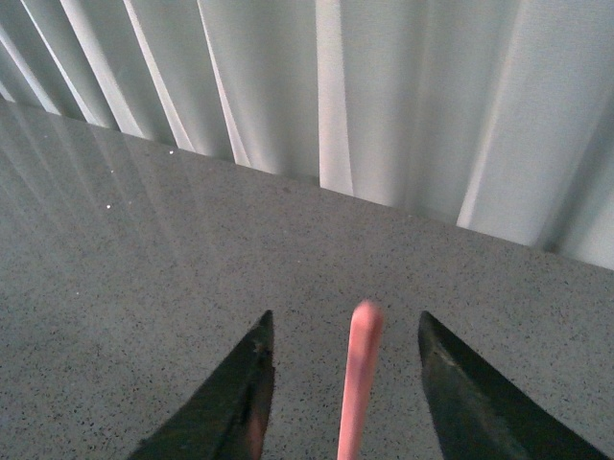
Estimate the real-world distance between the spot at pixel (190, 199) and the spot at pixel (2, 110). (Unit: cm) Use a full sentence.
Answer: The real-world distance between the spot at pixel (190, 199) and the spot at pixel (2, 110) is approximately 65.9 cm.
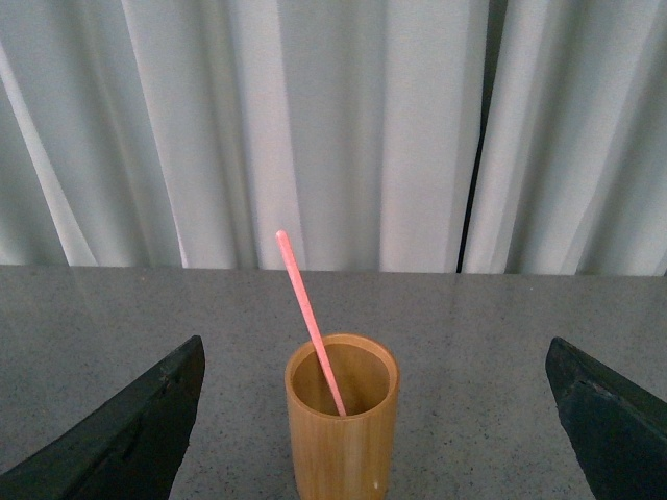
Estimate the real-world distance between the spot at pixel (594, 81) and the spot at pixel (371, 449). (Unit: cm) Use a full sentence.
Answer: The real-world distance between the spot at pixel (594, 81) and the spot at pixel (371, 449) is approximately 50.1 cm.
